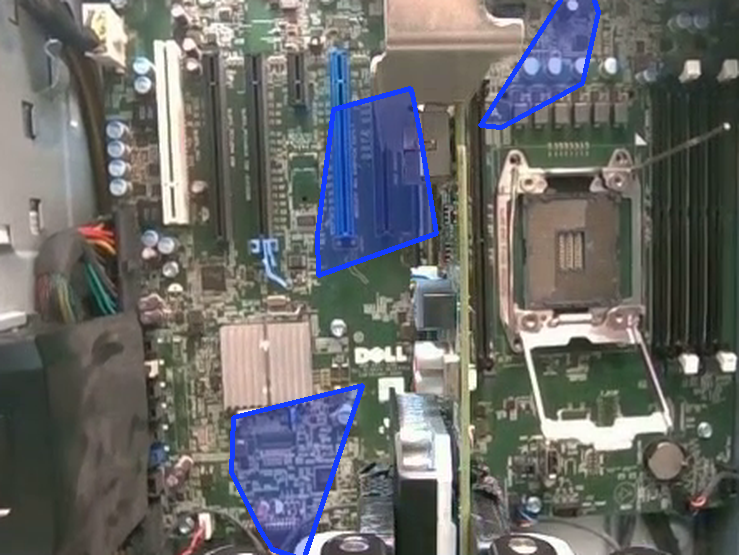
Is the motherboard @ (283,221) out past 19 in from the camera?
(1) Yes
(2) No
2
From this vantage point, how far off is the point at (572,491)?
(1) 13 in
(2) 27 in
1
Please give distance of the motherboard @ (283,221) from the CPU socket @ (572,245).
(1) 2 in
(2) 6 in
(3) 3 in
2
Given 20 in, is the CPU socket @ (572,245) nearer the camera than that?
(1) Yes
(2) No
1
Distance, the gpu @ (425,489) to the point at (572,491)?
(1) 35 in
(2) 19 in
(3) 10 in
3
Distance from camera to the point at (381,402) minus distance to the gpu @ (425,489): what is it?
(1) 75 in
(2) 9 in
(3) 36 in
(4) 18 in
2
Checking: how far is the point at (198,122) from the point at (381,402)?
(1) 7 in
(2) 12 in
1
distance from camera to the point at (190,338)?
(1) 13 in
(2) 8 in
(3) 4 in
1
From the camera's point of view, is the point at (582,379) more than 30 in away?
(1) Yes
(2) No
2
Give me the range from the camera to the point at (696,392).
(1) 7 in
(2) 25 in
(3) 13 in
3
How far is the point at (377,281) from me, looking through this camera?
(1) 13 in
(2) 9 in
1
